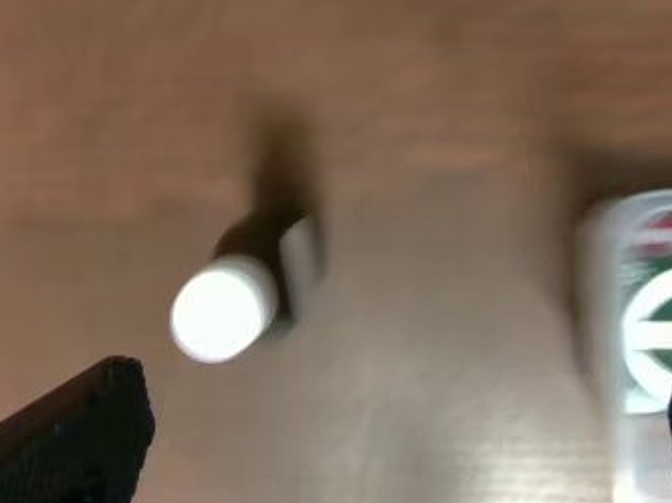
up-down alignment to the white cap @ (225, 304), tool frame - 7.1 cm down
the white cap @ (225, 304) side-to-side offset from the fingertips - 5.7 cm to the left
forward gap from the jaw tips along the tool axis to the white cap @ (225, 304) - 10.7 cm
